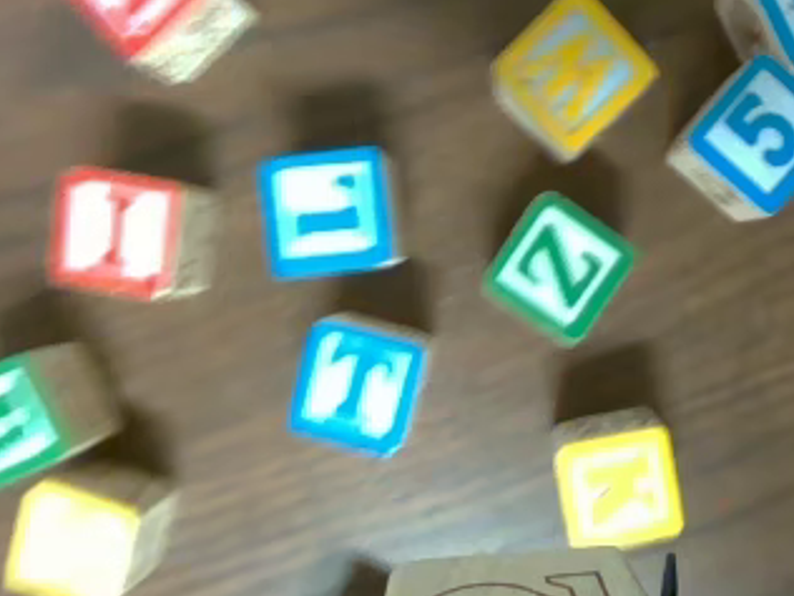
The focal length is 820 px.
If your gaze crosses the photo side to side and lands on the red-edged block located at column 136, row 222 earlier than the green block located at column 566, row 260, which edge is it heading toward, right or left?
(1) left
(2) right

(2)

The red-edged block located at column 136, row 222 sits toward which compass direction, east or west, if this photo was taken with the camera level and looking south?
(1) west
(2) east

(2)

